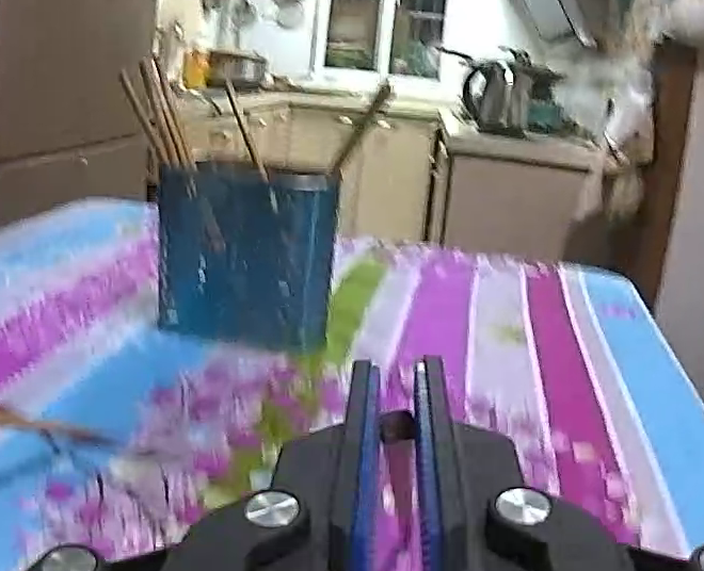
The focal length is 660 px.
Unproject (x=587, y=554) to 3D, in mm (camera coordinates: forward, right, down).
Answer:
(68, 26, 32)

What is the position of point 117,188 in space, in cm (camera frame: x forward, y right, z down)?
(140.9, -53.3, -21.2)

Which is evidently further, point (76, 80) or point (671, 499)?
point (76, 80)

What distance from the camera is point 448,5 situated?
3.512 metres

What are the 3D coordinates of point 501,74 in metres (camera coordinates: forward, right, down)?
(1.886, 0.454, -0.642)

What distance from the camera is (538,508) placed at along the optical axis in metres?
0.078

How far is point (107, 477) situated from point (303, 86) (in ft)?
11.120

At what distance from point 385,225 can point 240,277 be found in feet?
9.639

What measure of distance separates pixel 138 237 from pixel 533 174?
4.290 ft

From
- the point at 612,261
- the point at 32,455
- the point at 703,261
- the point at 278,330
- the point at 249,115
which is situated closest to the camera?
the point at 32,455

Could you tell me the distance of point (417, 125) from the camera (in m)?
3.219

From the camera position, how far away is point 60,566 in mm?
68

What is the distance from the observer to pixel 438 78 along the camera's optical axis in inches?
145.02

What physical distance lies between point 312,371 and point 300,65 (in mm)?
3401

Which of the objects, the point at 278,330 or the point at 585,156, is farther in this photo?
the point at 585,156

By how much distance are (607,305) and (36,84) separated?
39.69 inches

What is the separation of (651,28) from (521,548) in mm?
1707

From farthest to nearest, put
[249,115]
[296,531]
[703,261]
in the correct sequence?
[249,115]
[703,261]
[296,531]

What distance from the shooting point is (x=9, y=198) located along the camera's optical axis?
1044mm

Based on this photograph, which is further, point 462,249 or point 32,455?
point 462,249

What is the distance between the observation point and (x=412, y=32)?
365.5cm

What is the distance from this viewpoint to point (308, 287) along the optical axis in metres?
0.516

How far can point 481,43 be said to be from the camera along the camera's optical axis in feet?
11.456
